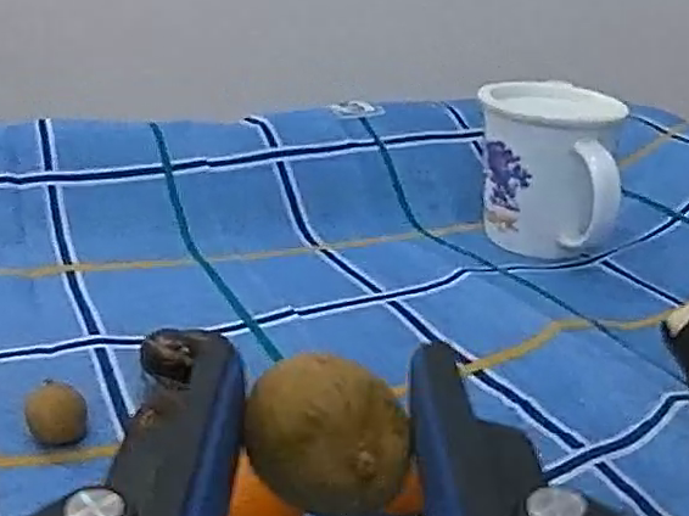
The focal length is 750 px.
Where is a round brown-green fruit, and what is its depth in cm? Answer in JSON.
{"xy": [330, 448], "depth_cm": 10.6}
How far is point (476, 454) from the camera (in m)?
0.09
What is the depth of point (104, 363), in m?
0.32
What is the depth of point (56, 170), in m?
0.45
